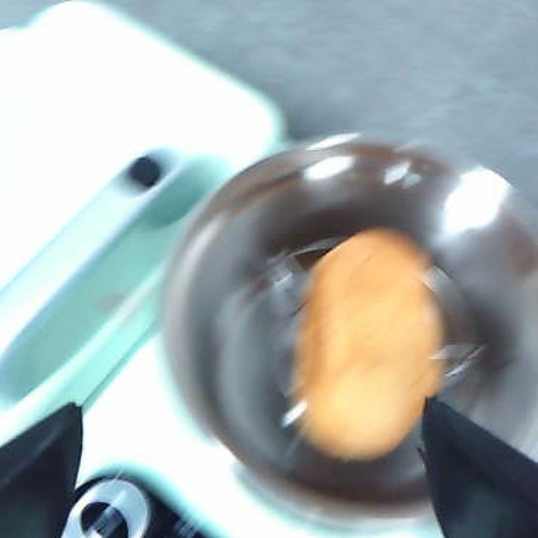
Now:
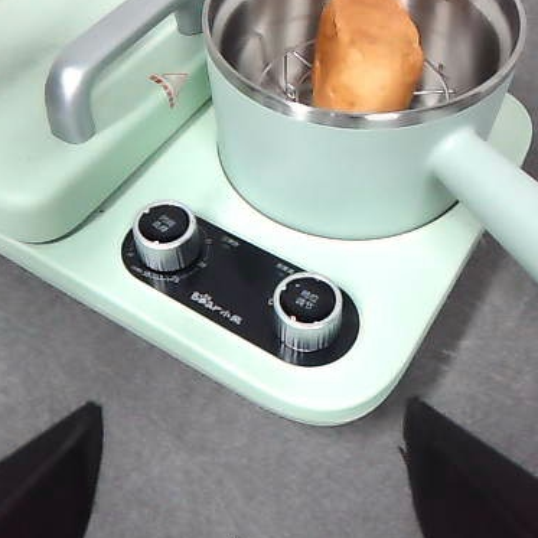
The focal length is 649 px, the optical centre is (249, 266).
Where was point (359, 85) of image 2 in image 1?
[351, 424]
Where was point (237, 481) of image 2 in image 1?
out of view
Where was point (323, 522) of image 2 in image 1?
out of view
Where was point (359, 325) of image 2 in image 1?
out of view
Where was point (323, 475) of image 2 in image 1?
out of view
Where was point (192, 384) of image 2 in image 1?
out of view
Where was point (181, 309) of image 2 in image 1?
out of view
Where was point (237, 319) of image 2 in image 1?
out of view
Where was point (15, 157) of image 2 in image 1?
out of view
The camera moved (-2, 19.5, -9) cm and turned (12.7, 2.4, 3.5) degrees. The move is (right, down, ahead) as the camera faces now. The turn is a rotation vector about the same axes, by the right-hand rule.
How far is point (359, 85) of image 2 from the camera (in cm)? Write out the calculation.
Same point in image 1: (351, 424)
Lens distortion: small
Without the rotation = (351, 424) rotated by (-12.7, -2.4, -3.5) degrees = (345, 580)
Shift in y = 580 - 85 = 495 px
Pixels from centre = 580 - 266 = 314 px
Depth = (focal length * move down - pixels from centre * move ahead) / shift = (649 * 19.5 - 314 * (-9)) / 495 = (12655.5 - (-2826)) / 495 = 15481.5 / 495 = 31.3 cm
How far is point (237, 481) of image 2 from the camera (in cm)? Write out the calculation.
Same point in image 1: out of view, so can't triangulate
Depth: about 33.0 cm
